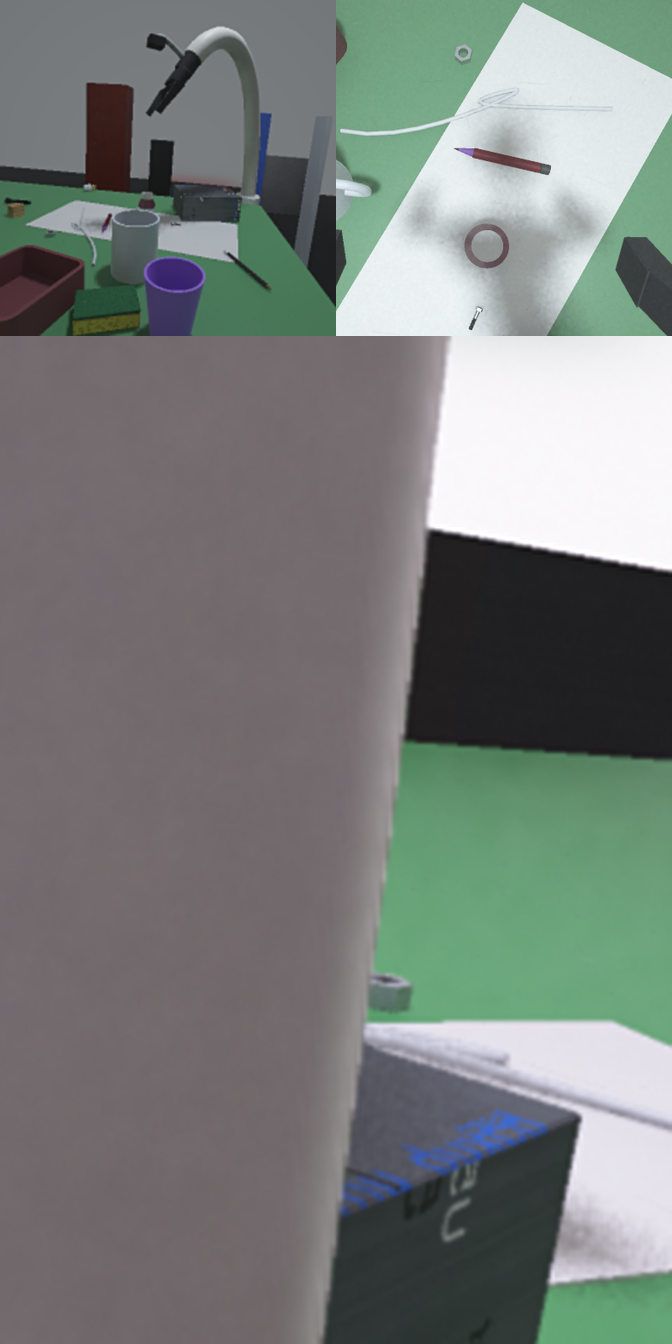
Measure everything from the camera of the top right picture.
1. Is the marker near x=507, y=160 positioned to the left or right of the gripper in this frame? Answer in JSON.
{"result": "right"}
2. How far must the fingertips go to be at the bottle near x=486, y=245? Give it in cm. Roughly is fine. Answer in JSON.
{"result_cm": 21}
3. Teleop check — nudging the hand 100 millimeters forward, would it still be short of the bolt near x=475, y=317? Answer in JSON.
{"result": true}
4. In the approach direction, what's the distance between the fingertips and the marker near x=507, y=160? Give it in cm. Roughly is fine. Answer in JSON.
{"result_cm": 29}
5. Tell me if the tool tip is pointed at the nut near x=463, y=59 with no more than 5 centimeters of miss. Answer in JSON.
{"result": true}
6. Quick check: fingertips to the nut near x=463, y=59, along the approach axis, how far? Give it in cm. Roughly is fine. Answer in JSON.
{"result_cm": 37}
